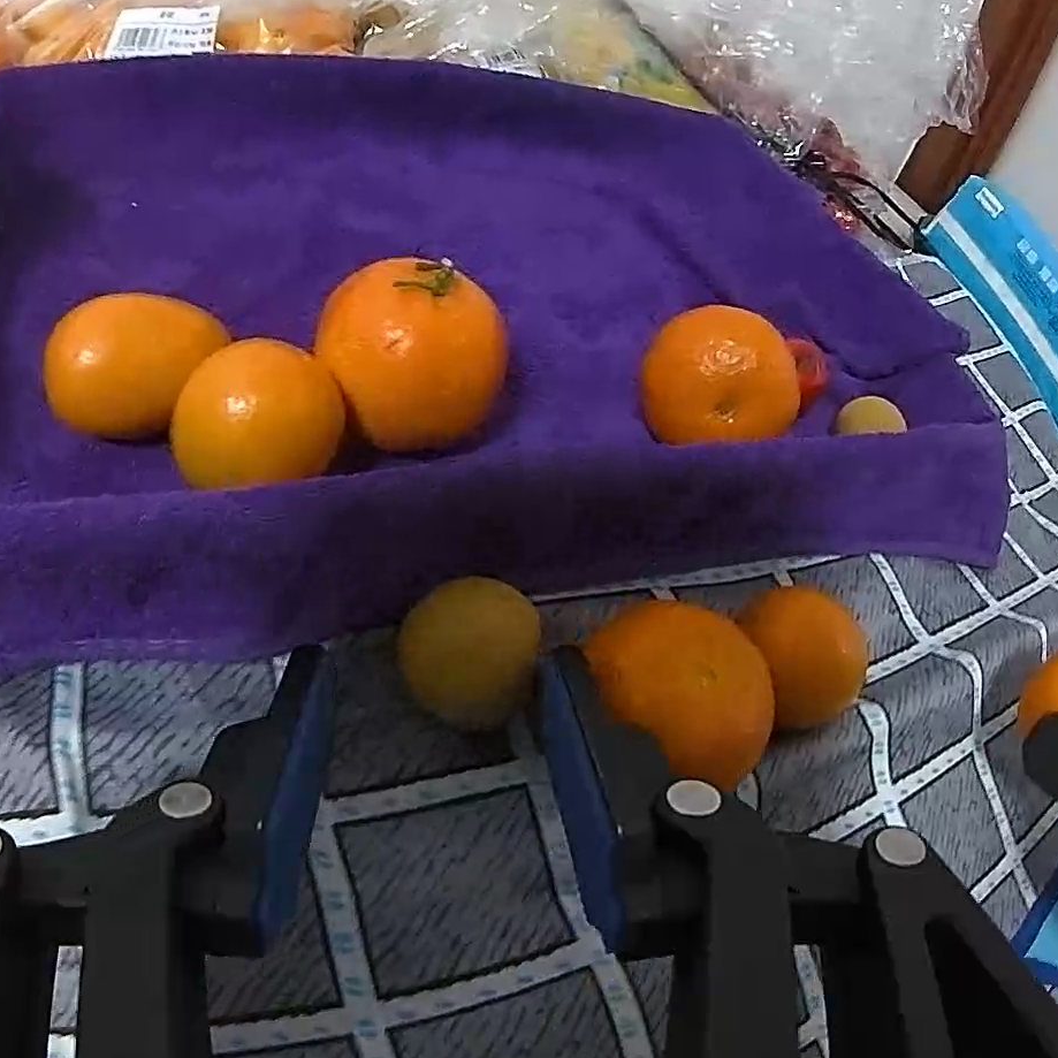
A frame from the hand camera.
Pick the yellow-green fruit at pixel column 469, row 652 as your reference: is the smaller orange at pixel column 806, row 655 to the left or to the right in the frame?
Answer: right
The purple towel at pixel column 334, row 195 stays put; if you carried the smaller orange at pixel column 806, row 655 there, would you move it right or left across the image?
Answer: left
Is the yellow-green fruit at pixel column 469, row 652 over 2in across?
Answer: nope
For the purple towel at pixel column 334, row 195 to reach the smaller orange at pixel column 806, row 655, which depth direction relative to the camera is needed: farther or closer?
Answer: closer
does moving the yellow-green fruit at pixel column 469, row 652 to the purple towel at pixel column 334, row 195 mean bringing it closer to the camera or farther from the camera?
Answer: farther
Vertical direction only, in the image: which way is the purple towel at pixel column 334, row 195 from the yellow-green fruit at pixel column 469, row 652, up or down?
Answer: up
